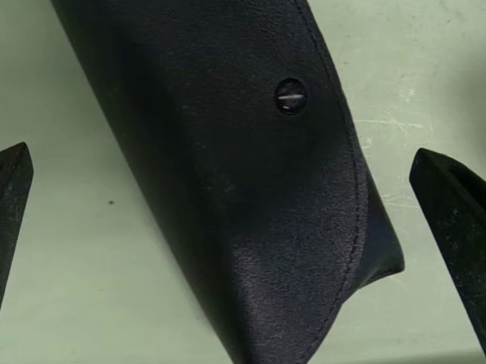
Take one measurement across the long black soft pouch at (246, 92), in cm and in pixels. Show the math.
Physical size: about 6.6 cm
Edge pixels: (120, 149), (329, 55)
Size in the image = sqrt((329 - 120)^2 + (149 - 55)^2) = 229 px
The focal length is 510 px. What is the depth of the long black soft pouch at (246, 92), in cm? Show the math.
Distance = focal length * physical size / size in the image = 510 * 6.6 / 229 = 14.7 cm
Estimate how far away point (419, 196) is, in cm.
11.9
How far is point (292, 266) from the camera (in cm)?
15.4
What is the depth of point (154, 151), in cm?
14.4
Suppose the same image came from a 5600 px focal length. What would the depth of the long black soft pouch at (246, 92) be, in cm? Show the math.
Distance = focal length * physical size / size in the image = 5600 * 6.6 / 229 = 161.4 cm
